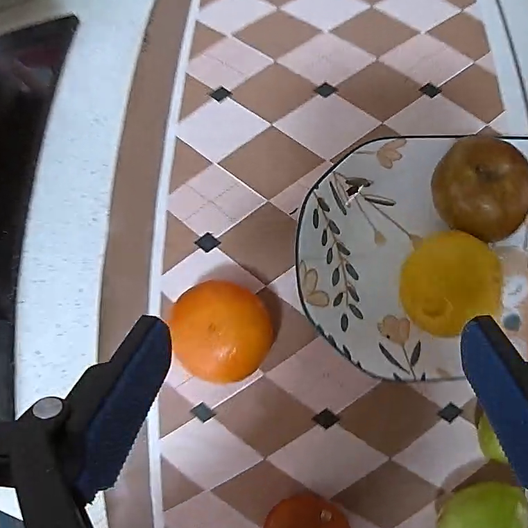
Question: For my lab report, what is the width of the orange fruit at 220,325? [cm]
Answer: 6.3 centimetres

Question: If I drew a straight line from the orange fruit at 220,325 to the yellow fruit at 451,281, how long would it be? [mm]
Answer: 130 millimetres

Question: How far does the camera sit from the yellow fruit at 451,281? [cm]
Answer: 21.3 centimetres

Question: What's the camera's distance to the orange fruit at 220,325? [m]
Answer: 0.232 metres

